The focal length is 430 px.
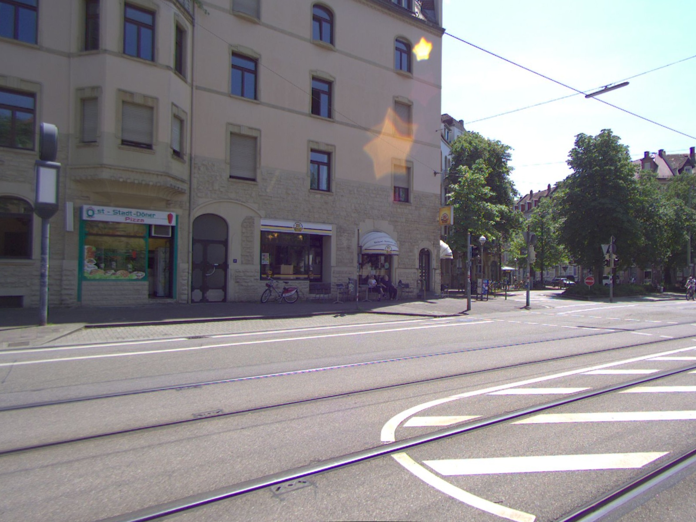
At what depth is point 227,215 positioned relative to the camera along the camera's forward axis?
18574 mm

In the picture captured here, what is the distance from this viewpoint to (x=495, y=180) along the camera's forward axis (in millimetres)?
41833

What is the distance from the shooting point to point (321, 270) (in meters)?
21.7

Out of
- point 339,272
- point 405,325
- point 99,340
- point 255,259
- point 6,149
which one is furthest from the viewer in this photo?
point 339,272

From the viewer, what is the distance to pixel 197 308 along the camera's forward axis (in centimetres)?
1468

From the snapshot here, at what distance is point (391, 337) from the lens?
9.73 m

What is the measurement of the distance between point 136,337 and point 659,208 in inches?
1650

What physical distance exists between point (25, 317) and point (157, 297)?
559 centimetres

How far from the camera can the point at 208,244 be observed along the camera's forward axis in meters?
18.3

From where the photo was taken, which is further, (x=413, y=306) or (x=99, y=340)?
(x=413, y=306)

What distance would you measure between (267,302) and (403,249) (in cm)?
933

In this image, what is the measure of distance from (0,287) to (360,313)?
11.8 metres

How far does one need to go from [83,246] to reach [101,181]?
2.29m

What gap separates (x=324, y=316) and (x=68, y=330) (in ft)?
23.7

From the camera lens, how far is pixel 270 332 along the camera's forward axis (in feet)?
35.9

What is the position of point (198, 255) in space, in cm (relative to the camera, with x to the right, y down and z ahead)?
(-614, -22, 1808)

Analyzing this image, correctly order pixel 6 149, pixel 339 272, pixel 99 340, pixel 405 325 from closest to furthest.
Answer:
pixel 99 340 < pixel 405 325 < pixel 6 149 < pixel 339 272

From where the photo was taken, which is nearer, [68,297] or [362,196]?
[68,297]

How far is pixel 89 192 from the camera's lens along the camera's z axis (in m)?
16.0

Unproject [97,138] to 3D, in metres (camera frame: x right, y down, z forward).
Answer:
(-8.54, -4.04, 15.30)

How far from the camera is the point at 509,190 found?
130 feet

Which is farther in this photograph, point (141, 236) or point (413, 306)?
point (141, 236)

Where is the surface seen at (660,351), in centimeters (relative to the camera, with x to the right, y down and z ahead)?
(588, 164, 770)
